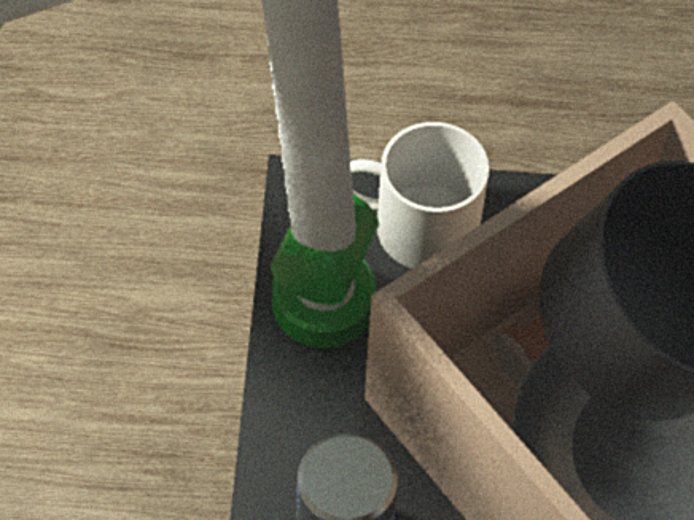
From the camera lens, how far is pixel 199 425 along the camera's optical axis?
2344 millimetres

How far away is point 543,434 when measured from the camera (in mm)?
1511

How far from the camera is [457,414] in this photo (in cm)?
140.3

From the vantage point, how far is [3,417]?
234.3 cm

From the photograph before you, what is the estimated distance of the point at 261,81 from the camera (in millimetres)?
2611

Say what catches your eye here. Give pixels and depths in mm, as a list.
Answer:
- can (346,504): 1399 mm
- mug (432,182): 1664 mm

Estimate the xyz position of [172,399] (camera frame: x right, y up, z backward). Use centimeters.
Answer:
(-21.4, -17.2, -236.1)

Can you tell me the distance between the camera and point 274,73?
4.332 ft

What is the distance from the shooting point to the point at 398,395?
58.68 inches

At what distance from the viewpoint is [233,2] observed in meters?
2.680

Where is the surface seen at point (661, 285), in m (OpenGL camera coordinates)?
(0.239, -0.019, -1.459)
